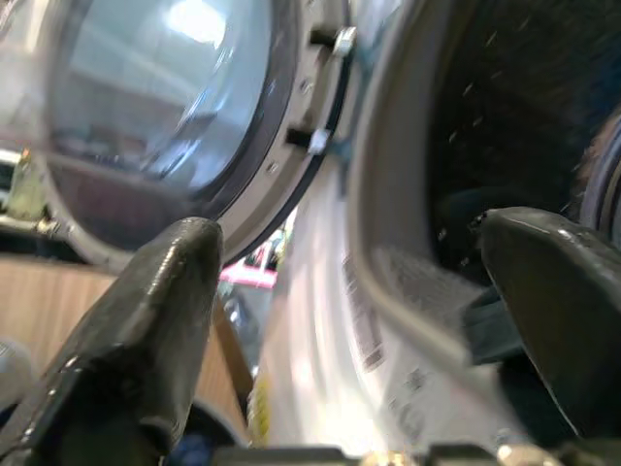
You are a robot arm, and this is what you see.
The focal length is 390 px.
Q1. Please report the distance between the lens and the point at 279,215.
1: 1319 millimetres
2: 2560 millimetres
3: 680 millimetres
4: 350 millimetres
A1. 4

Q2. What's the distance between the point at 238,80 and the point at 288,101?
1: 68 millimetres
2: 34 millimetres
A2. 1

Q3. What distance is the point at 375,318 from the camera at?
1: 272 millimetres
2: 184 millimetres
A3. 1

Q4. How far back is the point at 385,199 relative to the point at 564,322, as seen by the camera?
1: 511 millimetres
2: 142 millimetres
3: 269 millimetres
4: 968 millimetres
A4. 3

